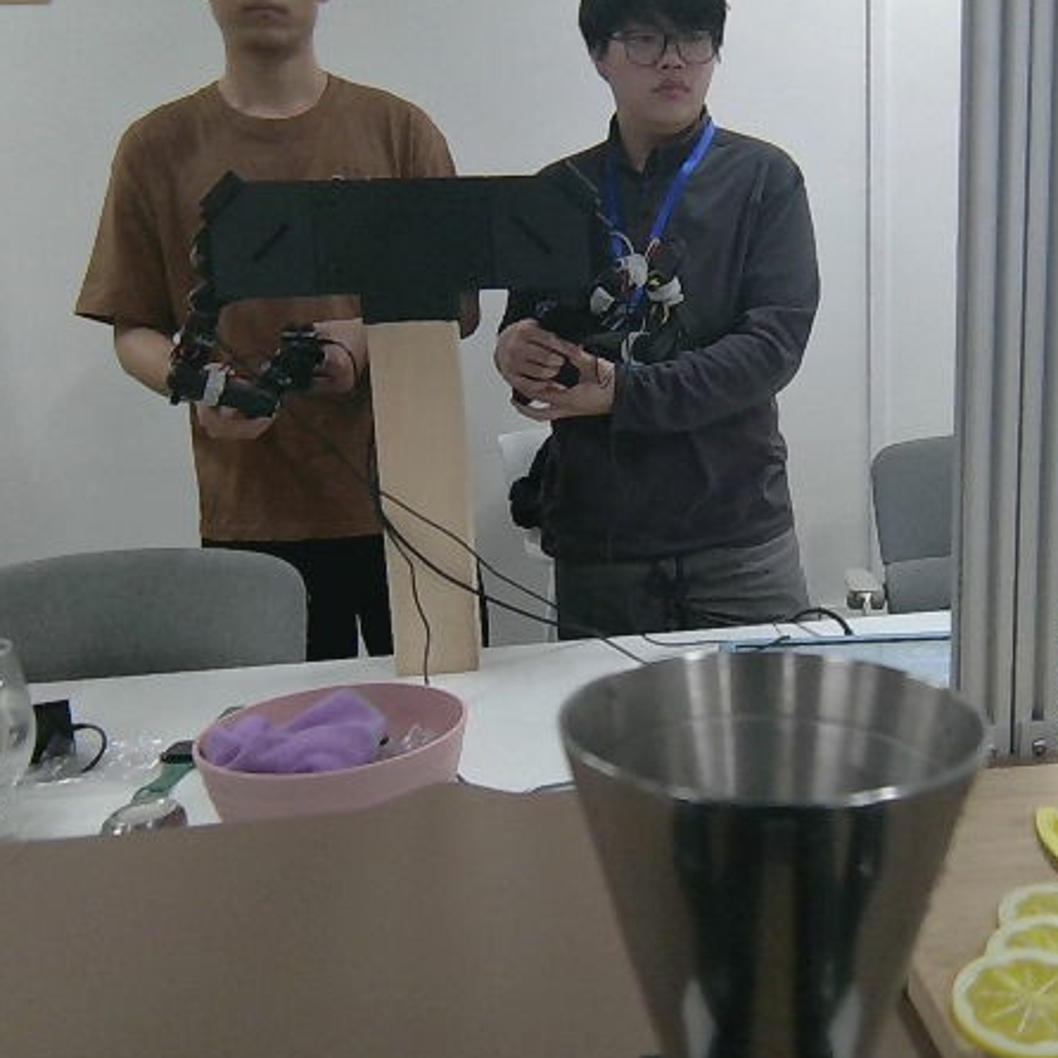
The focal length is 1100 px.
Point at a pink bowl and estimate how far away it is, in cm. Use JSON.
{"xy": [238, 793], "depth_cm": 75.9}
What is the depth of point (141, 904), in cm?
60.1
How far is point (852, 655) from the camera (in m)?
1.25
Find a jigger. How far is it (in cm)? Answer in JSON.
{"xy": [765, 935], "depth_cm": 12.7}
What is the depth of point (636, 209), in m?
1.54
